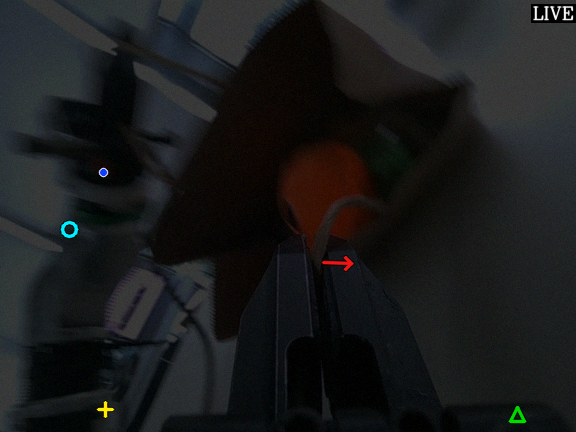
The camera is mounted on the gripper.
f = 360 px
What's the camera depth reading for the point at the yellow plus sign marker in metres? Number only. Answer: 0.285
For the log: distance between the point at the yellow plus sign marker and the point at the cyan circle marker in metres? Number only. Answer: 0.148
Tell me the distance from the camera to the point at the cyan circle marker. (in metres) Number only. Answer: 0.271
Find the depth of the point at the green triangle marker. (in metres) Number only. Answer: 0.048
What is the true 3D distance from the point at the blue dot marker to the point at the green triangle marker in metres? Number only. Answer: 0.255
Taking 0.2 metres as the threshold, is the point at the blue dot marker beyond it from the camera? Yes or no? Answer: yes
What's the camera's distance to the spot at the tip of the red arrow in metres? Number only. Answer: 0.077
